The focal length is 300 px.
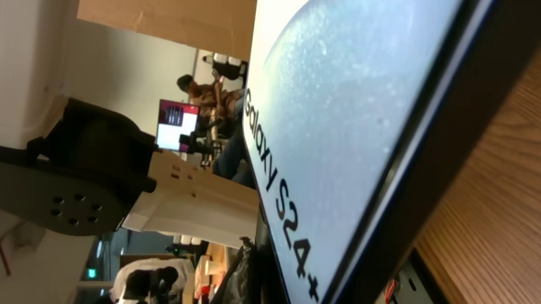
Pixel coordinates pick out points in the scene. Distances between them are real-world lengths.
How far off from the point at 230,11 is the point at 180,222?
594 mm

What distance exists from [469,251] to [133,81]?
3.710m

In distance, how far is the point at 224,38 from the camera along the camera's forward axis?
72.6 centimetres

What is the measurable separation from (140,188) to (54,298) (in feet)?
15.677

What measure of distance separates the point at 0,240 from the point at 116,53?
276.4 centimetres

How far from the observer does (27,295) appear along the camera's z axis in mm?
3665

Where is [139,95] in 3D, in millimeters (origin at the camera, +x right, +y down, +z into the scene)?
(-1519, -656, 3470)

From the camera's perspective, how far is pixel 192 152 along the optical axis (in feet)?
9.179

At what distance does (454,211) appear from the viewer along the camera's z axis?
0.352 metres

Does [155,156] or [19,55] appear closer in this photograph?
[19,55]

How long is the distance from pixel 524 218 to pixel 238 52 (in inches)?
25.46

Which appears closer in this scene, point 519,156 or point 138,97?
point 519,156

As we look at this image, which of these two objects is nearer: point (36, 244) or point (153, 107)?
point (153, 107)

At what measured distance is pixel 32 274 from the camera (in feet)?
12.332

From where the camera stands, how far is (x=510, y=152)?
0.302 meters

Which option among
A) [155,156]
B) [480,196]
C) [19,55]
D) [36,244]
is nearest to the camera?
[19,55]

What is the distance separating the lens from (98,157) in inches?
8.57

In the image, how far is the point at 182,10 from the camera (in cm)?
68.5

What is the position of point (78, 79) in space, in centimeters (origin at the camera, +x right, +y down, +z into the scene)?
(-213.2, -81.0, 330.4)

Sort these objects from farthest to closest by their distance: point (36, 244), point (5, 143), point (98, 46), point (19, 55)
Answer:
1. point (36, 244)
2. point (98, 46)
3. point (5, 143)
4. point (19, 55)

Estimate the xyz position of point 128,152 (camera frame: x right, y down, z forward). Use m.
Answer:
(-0.115, 0.000, 0.241)

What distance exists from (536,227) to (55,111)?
415mm

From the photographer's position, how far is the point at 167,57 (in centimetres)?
345.8
